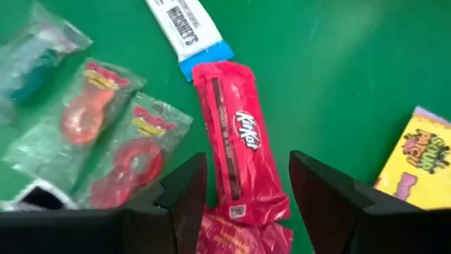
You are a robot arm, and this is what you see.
[request] Compute the x-y correction (gripper frame, no approach) needed to point the gripper at the red KitKat candy at pixel (236, 141). Report lengths in centimetres.
[reply] 0.5 to the left / 0.8 up
[request] How much approach distance remains between the fingertips and the red KitKat candy at pixel (236, 141), in centimetres? Number only.
[reply] 0.9
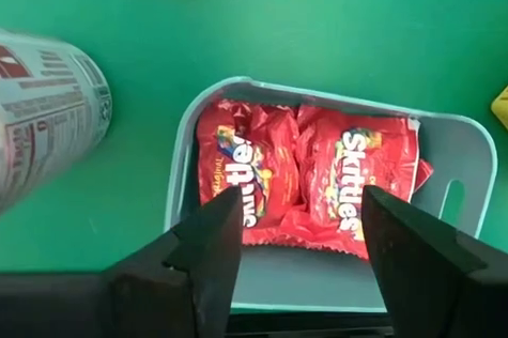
[request] Compute the x-y correction (gripper frame, no approach) needed to point the gripper at the Diet Coke can at pixel (4, 123). Report lengths in centimetres.
[reply] 7.7 to the left / 3.0 up
[request] How much approach distance remains between the fingertips and the pale tray at pixel (465, 167), in centimetres? Number only.
[reply] 7.3
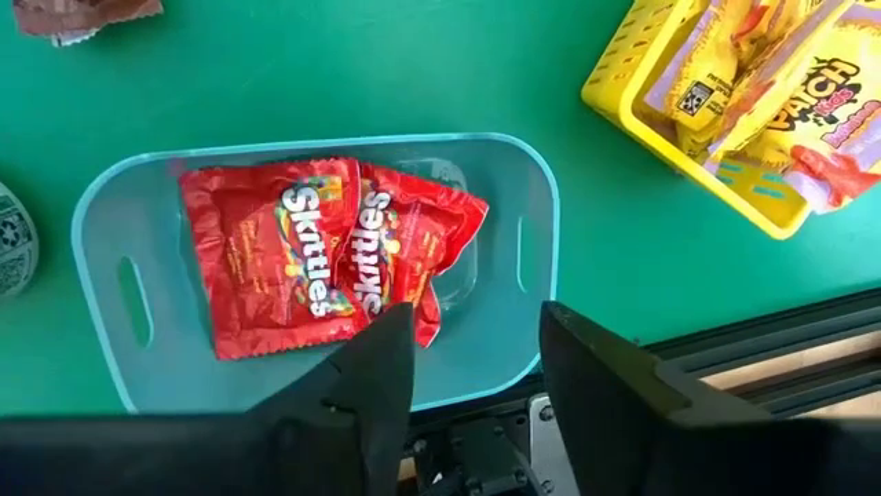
[request] Compute the x-y correction (gripper frame, no approach) needed to point the gripper at the pale blue tray at pixel (112, 207). Report lengths in centimetres.
[reply] 11.2 to the left / 1.9 up
[request] How much approach distance remains between the fingertips and the pale blue tray at pixel (112, 207), in centimetres? Number only.
[reply] 3.7
